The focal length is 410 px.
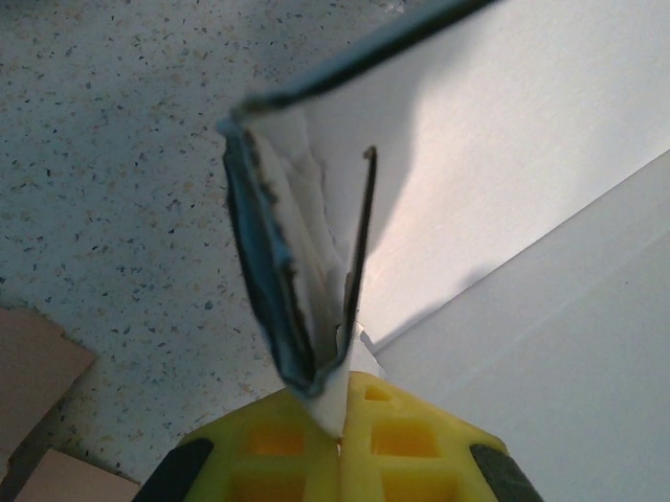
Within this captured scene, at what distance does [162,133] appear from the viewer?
17.0cm

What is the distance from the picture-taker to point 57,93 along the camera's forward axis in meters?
0.171

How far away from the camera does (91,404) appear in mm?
149

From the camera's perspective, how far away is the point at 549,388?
0.513 feet

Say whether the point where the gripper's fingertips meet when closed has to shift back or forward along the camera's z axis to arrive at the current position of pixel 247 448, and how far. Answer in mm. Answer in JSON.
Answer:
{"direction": "back", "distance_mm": 28}

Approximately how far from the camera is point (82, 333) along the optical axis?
154 millimetres

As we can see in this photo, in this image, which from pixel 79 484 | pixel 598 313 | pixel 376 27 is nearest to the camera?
pixel 79 484

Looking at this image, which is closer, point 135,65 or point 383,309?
point 383,309

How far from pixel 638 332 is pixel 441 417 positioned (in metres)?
0.137

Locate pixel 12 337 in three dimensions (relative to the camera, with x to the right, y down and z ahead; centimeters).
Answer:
(-11.5, 3.1, 14.3)

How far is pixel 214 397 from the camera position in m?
0.152

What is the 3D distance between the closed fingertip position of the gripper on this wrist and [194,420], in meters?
0.084

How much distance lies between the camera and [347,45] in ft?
0.599

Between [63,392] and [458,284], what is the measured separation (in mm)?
147

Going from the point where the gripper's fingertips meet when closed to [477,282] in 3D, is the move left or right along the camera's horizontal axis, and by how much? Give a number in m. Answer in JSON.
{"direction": "right", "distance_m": 0.056}

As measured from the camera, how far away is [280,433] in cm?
7.1

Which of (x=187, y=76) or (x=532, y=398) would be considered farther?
(x=187, y=76)

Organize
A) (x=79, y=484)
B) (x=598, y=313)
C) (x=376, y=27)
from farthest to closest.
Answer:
(x=376, y=27) → (x=598, y=313) → (x=79, y=484)

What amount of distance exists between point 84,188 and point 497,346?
0.177 m

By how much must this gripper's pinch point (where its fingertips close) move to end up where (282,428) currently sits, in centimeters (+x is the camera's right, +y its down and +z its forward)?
(-1.0, -0.3, -2.2)

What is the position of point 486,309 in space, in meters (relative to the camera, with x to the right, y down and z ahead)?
(0.060, 0.023, 0.161)

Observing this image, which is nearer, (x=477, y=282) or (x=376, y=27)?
(x=477, y=282)

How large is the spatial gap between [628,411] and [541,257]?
2.67 inches

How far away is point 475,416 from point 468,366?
1.9 centimetres

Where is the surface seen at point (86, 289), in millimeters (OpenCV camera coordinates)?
(-96, 15, 157)

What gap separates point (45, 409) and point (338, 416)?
12.0 cm

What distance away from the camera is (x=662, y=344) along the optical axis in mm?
161
